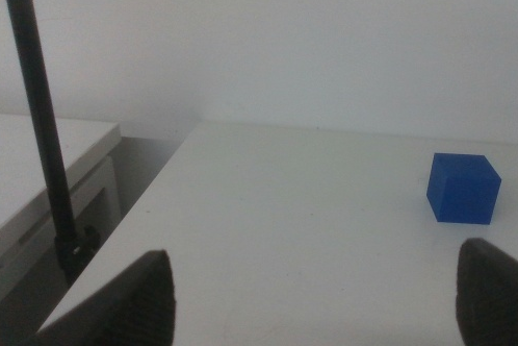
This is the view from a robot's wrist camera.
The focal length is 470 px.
Centering the tool tip on the thin black pole calls for a sideways translation of 9.7 inches left.
Distance from the claw tips to the blue cube is estimated at 14.0 inches.
For the fingertips to be even with the thin black pole, the arm must advance 12.7 inches.
